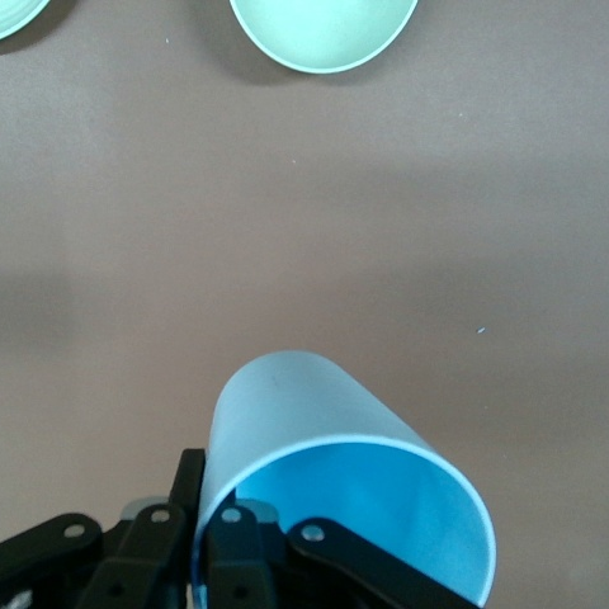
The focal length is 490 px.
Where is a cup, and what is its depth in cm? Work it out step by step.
Location: (303, 443)
Edges: (203, 479), (465, 478)
Size in the image = sqrt((465 - 203)**2 + (479 - 478)**2) = 262 px
Physical size ~ 6.7 cm
Distance from the camera = focal length * physical size / size in the image = 490 * 6.7 / 262 = 12.5 cm
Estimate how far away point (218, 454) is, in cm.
13.9
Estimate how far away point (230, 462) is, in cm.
12.7
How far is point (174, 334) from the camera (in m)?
0.46
